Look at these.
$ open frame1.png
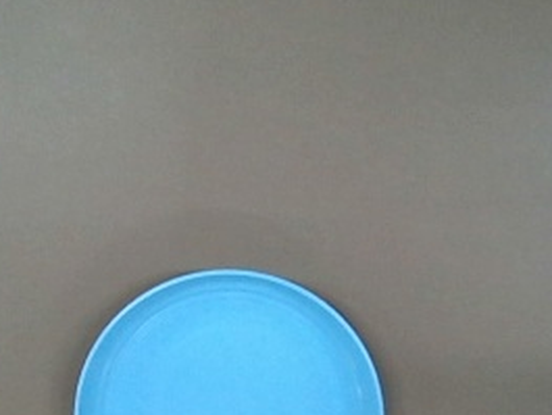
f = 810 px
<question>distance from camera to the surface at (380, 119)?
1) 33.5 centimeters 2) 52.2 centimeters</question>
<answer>2</answer>
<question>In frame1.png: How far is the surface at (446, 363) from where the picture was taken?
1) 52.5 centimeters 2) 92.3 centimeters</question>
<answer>1</answer>
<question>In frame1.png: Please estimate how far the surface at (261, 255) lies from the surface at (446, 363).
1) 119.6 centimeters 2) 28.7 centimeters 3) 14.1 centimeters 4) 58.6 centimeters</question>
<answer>3</answer>
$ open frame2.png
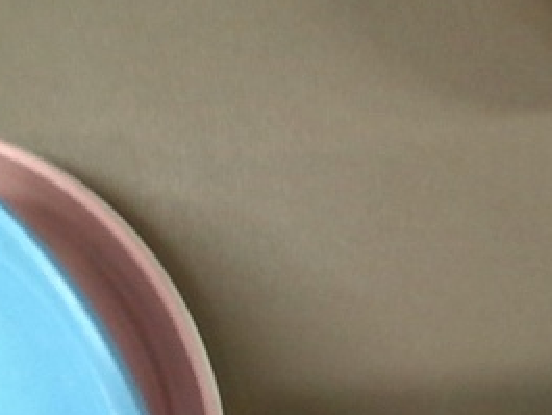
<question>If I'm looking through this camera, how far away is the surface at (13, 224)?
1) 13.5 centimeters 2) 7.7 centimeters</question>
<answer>1</answer>
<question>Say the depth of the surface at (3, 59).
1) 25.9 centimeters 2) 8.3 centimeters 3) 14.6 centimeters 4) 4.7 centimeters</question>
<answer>1</answer>
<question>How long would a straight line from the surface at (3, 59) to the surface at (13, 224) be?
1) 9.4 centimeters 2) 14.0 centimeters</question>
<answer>2</answer>
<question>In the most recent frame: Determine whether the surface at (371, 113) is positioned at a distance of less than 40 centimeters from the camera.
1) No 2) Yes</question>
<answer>2</answer>
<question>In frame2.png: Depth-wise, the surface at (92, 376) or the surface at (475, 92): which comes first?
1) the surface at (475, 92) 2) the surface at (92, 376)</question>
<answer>2</answer>
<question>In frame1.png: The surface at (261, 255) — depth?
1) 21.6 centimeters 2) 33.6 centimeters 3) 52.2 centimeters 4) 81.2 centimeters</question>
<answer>3</answer>
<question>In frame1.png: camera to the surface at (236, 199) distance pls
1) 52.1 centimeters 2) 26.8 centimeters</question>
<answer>1</answer>
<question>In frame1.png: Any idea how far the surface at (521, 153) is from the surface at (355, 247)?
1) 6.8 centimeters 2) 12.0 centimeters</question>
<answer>2</answer>
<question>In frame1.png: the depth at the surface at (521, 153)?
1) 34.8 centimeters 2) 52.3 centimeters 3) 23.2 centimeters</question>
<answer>2</answer>
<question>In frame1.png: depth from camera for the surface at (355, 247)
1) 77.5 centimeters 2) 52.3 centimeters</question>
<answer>2</answer>
